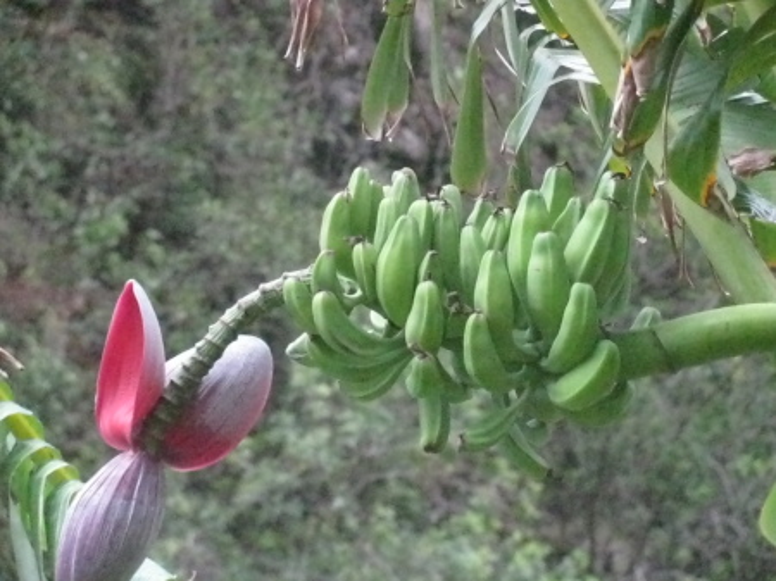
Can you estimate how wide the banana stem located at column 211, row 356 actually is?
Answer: The banana stem located at column 211, row 356: about 0.03 m.
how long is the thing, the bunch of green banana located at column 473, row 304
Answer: My estimate is 0.37 m.
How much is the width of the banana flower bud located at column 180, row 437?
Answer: Somewhere near 0.14 m.
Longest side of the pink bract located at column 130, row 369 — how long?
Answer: About 0.17 m.
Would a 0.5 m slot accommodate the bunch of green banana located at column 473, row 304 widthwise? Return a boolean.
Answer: True
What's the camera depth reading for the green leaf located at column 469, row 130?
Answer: About 2.29 m from the camera.
